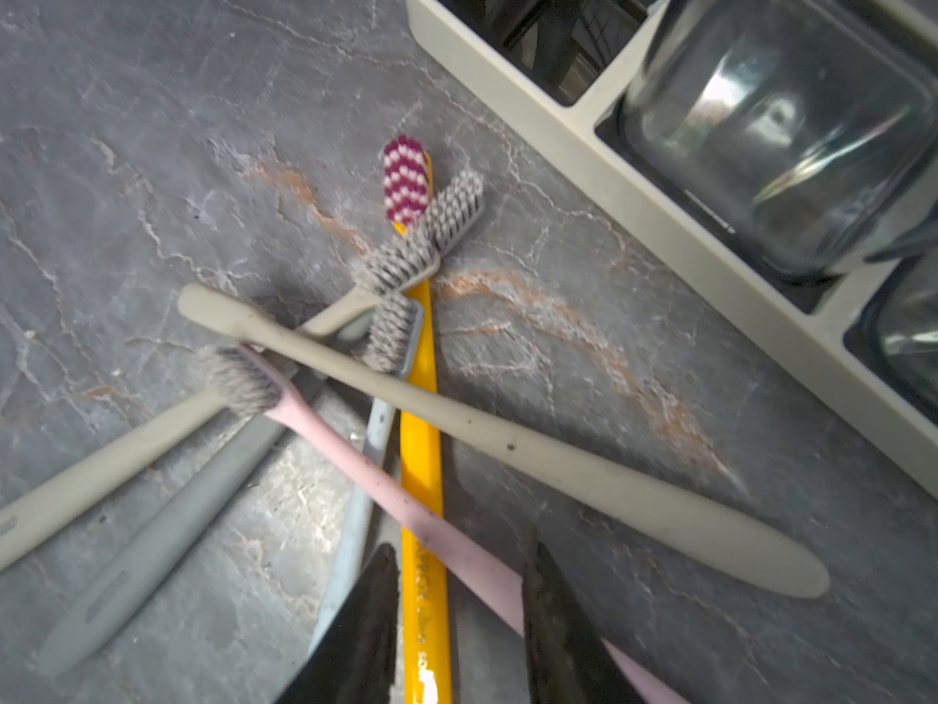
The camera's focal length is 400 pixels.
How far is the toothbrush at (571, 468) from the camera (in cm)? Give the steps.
Physical size ≈ 19.2 cm
Endpoints: (183, 289), (828, 587)
Apparent size = sqrt((828 - 183)^2 + (587 - 289)^2) = 711 px
Distance = focal length * physical size / apparent size = 400 * 19.2 / 711 = 10.8 cm
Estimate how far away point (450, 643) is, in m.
0.114
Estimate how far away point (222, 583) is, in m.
0.120
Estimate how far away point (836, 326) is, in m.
0.095
